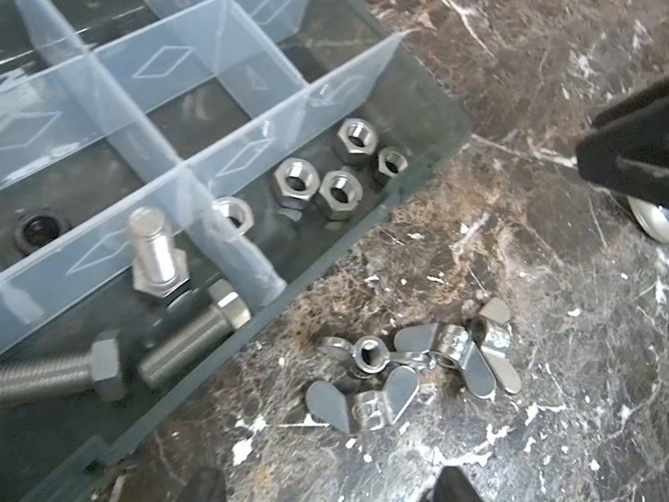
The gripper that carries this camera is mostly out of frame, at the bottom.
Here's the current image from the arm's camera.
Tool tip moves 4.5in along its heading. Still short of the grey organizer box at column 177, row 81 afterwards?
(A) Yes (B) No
A

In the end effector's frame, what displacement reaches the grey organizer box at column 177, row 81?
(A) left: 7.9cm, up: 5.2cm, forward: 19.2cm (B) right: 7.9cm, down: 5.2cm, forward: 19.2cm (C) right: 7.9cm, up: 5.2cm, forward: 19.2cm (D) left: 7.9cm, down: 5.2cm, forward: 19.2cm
A

